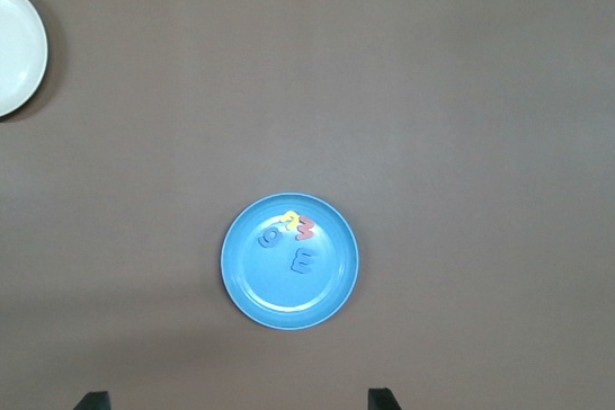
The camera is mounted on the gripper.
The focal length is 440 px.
Query: How wide must the gripper open to fit around the blue plate at (291, 257) (meters)?
Result: 0.196 meters.
Query: depth of the blue plate at (291, 257)
Give it in meters.
Result: 0.643 meters.
